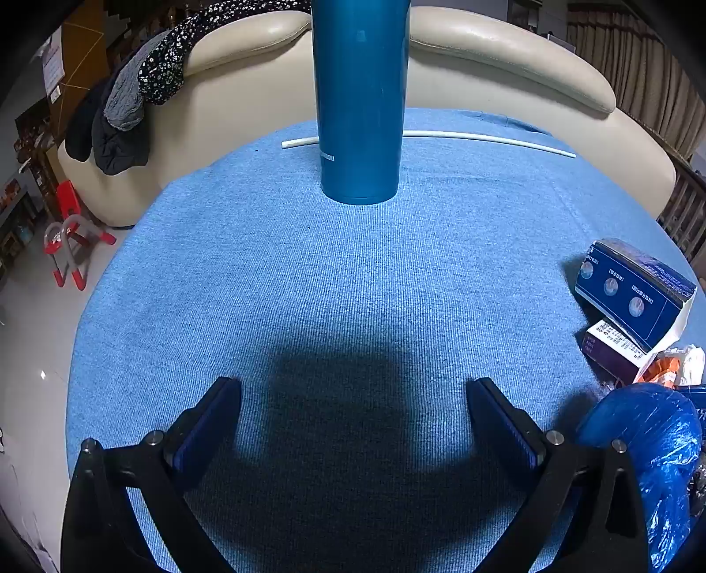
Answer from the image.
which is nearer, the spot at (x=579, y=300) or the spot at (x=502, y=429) spot at (x=502, y=429)
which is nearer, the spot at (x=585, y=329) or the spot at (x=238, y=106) spot at (x=585, y=329)
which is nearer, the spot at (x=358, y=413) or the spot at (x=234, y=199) spot at (x=358, y=413)
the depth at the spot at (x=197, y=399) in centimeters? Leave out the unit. 11.1
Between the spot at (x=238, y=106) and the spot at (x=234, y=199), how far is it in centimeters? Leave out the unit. 49.9
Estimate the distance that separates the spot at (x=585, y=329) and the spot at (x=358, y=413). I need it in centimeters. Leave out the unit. 15.8
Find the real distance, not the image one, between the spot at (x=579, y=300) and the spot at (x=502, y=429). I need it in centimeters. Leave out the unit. 14.1
